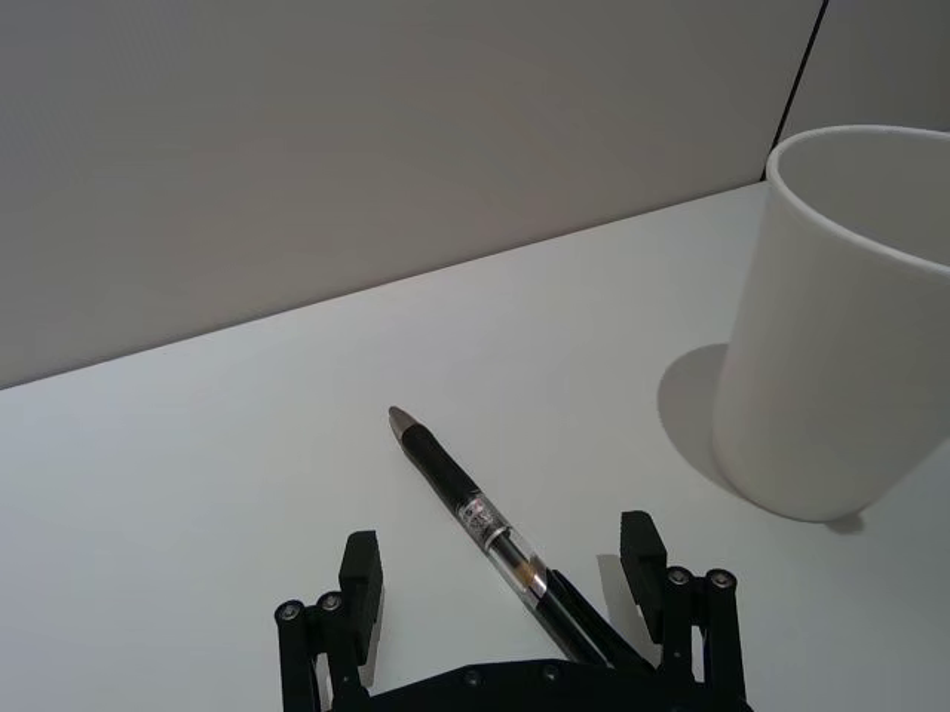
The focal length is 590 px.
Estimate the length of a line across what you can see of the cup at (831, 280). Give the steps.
True size ≈ 12.9 cm
Edges: (831, 128), (831, 519)
Size in the image = 519 − 128 = 391 px
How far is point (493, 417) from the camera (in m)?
0.24
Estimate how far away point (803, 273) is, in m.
0.15
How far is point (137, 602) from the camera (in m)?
0.18
